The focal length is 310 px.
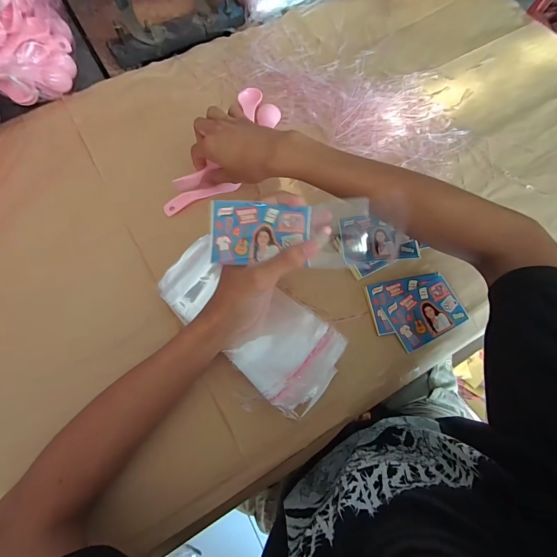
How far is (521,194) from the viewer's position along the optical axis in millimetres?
415

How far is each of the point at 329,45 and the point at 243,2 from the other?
181mm

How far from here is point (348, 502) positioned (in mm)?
269

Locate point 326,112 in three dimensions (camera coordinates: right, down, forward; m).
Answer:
(0.070, -0.242, 0.448)

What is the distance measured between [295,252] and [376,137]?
0.881 feet

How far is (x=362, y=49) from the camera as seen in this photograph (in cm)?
51.5

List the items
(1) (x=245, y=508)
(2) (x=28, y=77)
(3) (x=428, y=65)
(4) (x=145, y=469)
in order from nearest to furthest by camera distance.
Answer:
(4) (x=145, y=469) < (2) (x=28, y=77) < (3) (x=428, y=65) < (1) (x=245, y=508)

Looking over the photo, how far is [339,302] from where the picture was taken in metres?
0.37

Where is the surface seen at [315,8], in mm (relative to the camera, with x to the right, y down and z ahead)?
(67, -489, 556)

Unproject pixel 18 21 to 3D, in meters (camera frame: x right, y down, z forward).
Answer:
(-0.348, -0.344, 0.411)

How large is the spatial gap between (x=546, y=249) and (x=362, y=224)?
180 millimetres

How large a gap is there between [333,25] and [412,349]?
0.57 metres

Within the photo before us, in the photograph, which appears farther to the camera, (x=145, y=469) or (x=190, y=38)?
(x=190, y=38)

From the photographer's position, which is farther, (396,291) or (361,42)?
(361,42)

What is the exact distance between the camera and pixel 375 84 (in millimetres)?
467

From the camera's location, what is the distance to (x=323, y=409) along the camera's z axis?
33.7 centimetres

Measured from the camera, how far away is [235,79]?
0.49 m

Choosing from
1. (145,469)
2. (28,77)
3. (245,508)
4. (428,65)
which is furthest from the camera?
(245,508)

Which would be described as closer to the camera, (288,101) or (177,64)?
(288,101)

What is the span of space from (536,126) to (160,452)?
0.68 m

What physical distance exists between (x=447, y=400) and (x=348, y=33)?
0.70m

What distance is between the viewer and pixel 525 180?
1.370 feet

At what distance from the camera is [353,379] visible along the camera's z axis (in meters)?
0.35
